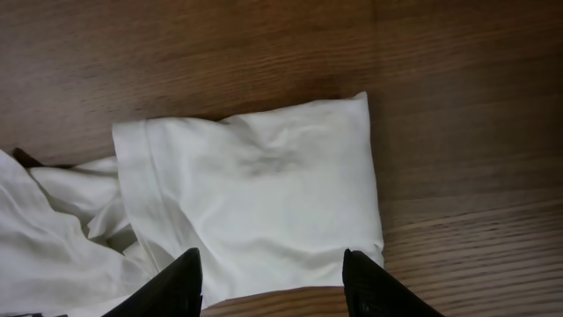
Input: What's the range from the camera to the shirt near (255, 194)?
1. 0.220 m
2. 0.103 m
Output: 1
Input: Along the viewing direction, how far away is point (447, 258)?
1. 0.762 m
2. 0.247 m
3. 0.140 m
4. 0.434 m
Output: 2
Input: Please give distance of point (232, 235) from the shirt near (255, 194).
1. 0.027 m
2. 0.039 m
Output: 2
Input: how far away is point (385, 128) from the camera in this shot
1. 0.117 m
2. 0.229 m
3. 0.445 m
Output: 2
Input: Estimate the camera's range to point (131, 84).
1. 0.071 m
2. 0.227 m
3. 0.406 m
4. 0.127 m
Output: 2
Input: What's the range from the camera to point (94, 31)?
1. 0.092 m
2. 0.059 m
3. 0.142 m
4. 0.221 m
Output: 4
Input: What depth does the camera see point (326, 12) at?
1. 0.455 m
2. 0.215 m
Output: 2
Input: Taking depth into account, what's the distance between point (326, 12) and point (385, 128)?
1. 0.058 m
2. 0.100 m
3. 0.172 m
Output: 2
